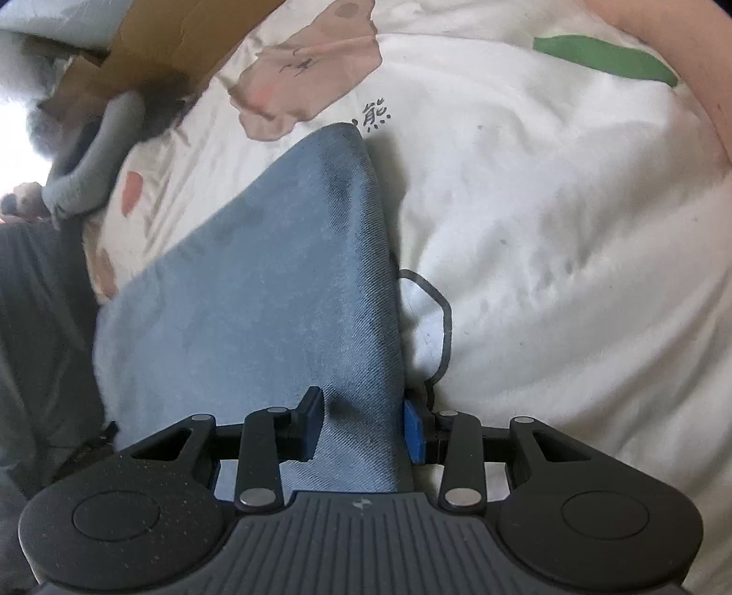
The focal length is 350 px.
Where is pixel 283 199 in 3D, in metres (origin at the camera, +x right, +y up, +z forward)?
(-0.053, 0.064, 0.217)

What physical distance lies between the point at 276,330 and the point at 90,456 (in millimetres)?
361

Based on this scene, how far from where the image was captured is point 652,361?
9.9 centimetres

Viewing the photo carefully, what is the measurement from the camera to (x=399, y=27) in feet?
0.681

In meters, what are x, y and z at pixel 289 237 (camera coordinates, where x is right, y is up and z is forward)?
(-0.048, 0.038, 0.216)

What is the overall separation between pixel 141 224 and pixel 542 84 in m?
0.530

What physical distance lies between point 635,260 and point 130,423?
51.1 centimetres

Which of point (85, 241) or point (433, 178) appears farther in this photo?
point (85, 241)

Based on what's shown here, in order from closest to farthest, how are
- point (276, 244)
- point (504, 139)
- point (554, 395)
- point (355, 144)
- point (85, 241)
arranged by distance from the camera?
point (554, 395) < point (504, 139) < point (355, 144) < point (276, 244) < point (85, 241)

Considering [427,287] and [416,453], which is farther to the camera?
[427,287]

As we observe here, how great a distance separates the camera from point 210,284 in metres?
0.278

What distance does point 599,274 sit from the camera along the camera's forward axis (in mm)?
114

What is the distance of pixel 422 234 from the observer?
168mm

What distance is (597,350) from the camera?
0.369ft

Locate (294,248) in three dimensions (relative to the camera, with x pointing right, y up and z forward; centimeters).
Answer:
(-4.4, 3.0, 21.2)

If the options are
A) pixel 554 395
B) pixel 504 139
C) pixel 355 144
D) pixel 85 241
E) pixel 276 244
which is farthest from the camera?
pixel 85 241

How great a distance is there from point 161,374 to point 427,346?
0.988 ft

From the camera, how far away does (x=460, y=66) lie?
0.169 meters

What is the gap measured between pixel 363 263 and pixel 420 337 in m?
0.044

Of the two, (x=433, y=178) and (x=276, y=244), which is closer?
(x=433, y=178)

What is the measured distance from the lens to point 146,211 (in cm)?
44.7

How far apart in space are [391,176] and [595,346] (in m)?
0.135

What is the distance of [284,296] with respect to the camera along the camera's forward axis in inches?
8.45
